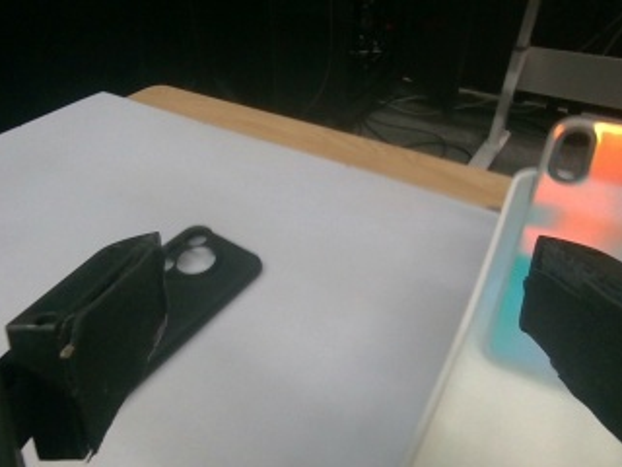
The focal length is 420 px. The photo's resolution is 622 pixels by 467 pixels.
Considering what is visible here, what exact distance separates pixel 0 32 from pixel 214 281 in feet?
3.466

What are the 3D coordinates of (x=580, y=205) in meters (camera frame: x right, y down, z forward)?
(0.147, -0.015, 0.232)

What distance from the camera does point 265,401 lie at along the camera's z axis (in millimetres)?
241

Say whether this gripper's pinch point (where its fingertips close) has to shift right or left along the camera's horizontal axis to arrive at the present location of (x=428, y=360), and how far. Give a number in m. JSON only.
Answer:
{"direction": "right", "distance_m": 0.066}

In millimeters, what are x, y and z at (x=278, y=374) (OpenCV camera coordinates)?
(-19, 85, 254)

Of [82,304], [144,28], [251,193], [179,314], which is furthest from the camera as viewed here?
[144,28]

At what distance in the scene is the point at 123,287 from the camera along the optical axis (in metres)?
0.075

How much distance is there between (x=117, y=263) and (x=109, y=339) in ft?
0.047

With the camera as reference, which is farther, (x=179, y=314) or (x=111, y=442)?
(x=179, y=314)

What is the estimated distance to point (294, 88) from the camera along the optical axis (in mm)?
1549

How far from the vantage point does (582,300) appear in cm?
7.9

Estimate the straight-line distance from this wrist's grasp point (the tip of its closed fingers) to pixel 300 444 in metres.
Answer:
0.153

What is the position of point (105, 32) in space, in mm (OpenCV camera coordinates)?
(-603, -592, 1216)

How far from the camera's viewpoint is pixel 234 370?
0.257m

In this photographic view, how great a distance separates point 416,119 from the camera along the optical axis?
1.885 meters

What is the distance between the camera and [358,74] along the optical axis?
1699mm

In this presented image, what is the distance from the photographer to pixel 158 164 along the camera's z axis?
1.439ft

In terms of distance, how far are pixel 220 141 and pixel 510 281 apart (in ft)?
1.125

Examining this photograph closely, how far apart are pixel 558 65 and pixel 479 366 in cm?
149.4

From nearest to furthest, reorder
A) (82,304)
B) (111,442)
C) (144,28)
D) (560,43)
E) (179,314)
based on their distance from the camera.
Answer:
(82,304) < (111,442) < (179,314) < (144,28) < (560,43)

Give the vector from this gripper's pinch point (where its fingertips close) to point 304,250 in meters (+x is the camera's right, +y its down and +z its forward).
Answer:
(-0.012, 0.007, 0.224)

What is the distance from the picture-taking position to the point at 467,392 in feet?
0.791

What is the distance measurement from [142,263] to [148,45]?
151.7 centimetres

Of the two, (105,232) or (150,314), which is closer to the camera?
(150,314)

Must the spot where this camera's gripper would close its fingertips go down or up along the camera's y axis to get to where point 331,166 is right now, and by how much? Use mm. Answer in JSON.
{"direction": "up", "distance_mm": 75}

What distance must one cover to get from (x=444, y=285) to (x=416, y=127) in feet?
5.372

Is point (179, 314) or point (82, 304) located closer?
point (82, 304)
